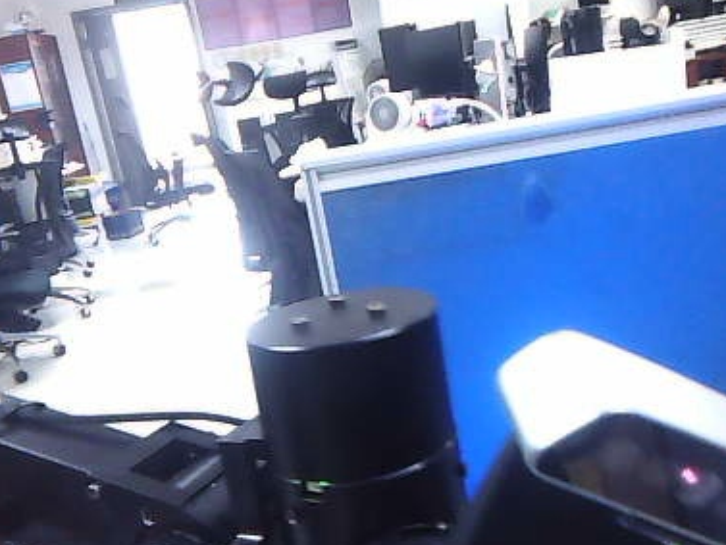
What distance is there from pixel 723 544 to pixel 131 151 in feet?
18.515

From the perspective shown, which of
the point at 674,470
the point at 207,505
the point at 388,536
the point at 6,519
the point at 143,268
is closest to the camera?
the point at 674,470

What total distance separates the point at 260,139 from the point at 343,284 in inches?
128.75

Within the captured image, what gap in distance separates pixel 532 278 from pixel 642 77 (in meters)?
2.115

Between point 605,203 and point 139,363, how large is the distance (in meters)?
3.507

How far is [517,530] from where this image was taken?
192 mm

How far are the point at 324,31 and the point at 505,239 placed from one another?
5074 mm

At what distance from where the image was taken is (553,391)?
0.174 m

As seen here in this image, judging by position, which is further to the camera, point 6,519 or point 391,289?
point 6,519

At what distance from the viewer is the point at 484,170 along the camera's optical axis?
0.506 m

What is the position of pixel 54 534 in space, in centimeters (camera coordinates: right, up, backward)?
(-11.4, -9.7, -32.5)

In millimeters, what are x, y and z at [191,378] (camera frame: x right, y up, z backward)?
(-683, -424, -3506)

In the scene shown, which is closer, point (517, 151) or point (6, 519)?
point (6, 519)

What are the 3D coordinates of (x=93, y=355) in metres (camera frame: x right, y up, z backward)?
(-1.223, -0.378, -4.016)

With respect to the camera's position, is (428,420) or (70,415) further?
(70,415)

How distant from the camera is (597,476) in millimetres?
172

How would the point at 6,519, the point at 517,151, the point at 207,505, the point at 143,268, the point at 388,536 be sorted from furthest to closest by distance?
the point at 143,268 > the point at 517,151 > the point at 6,519 > the point at 207,505 > the point at 388,536

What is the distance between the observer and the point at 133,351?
3.980m

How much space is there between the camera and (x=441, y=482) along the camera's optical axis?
27.0 centimetres

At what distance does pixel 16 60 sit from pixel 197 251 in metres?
1.675

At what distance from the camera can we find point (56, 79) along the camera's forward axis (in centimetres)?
568.4

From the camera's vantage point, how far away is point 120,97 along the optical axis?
5604mm

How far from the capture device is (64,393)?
11.737 ft
